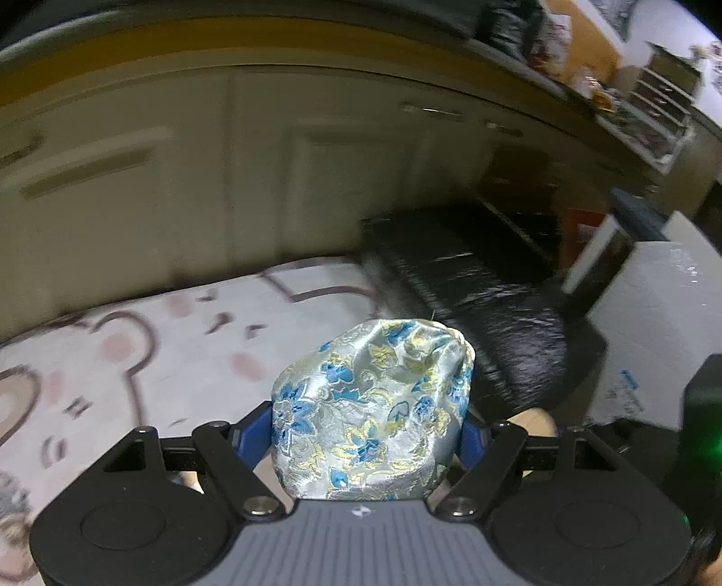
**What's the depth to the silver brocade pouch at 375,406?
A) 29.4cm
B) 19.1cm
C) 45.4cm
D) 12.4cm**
D)

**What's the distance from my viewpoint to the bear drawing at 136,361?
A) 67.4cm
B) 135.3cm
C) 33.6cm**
C)

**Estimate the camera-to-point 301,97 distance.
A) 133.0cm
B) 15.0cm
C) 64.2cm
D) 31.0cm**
D)

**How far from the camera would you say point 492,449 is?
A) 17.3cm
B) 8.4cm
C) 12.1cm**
B)

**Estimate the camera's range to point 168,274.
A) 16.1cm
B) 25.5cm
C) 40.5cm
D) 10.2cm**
C)

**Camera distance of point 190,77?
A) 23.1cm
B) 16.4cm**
A)

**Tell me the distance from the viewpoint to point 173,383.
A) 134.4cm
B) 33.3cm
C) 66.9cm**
B)

